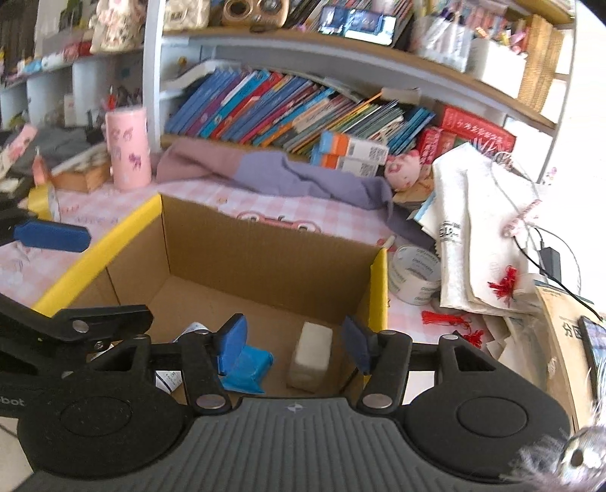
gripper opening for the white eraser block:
3.2 cm
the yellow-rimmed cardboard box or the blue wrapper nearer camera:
the blue wrapper
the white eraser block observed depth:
23.8 cm
